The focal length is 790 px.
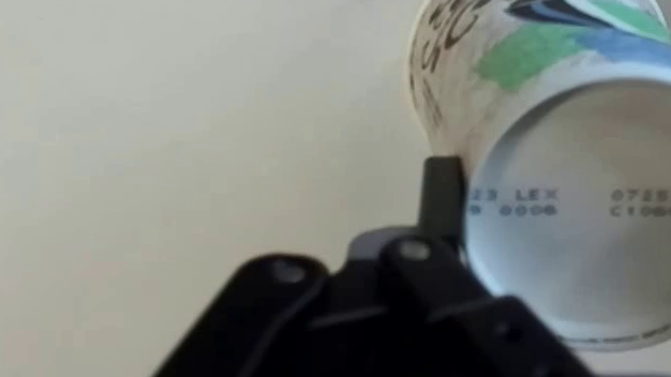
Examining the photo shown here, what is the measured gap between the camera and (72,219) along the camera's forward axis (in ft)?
1.183

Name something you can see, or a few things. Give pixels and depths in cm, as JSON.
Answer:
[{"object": "tabletop", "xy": [87, 159], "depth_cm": 34.8}]

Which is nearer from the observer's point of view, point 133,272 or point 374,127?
point 374,127

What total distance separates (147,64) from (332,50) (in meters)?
0.074

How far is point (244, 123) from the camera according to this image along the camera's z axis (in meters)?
0.334

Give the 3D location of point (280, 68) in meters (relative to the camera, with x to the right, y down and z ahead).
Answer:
(-0.022, -0.049, 0.323)

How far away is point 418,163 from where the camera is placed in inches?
13.19

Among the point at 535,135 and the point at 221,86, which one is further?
the point at 221,86

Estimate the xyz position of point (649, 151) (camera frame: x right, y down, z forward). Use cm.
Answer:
(6.3, -0.7, 15.1)

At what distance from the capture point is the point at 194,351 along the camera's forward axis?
4.09 inches

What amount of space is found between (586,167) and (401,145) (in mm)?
180

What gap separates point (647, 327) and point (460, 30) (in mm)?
88

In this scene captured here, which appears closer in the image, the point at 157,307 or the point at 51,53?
the point at 51,53

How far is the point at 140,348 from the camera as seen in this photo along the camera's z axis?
386mm

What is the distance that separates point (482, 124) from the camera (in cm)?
15.6

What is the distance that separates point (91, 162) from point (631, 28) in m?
0.248

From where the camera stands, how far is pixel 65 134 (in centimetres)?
34.4

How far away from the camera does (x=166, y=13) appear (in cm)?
31.8
